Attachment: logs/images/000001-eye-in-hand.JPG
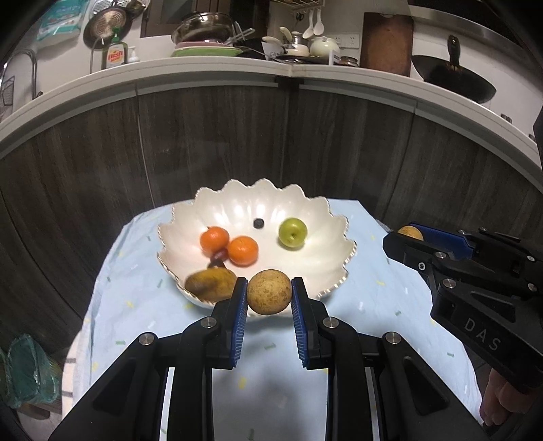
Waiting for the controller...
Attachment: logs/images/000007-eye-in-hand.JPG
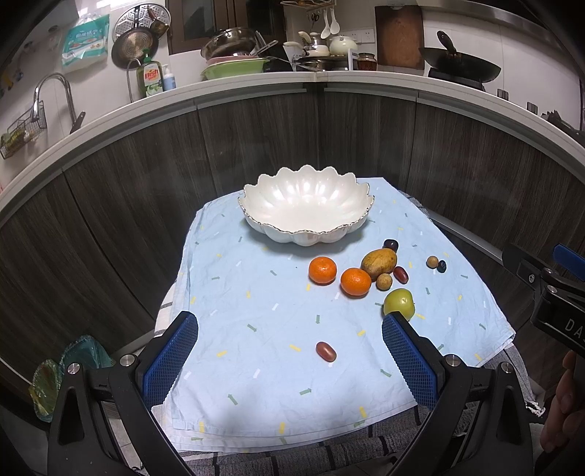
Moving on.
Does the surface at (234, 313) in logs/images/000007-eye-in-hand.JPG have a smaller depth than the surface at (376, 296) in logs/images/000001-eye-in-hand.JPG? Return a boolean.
False
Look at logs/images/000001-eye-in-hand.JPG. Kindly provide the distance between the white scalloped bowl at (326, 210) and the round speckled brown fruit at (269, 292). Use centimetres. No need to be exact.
28 centimeters.
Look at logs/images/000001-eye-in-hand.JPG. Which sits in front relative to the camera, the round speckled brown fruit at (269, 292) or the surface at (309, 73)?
The round speckled brown fruit at (269, 292).
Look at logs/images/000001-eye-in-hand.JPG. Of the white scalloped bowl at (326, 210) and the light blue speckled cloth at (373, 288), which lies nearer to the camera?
The light blue speckled cloth.
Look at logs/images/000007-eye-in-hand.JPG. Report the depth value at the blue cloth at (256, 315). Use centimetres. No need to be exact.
32 centimeters.
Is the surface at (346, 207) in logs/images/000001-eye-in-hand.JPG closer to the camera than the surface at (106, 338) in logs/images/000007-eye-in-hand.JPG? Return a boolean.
True
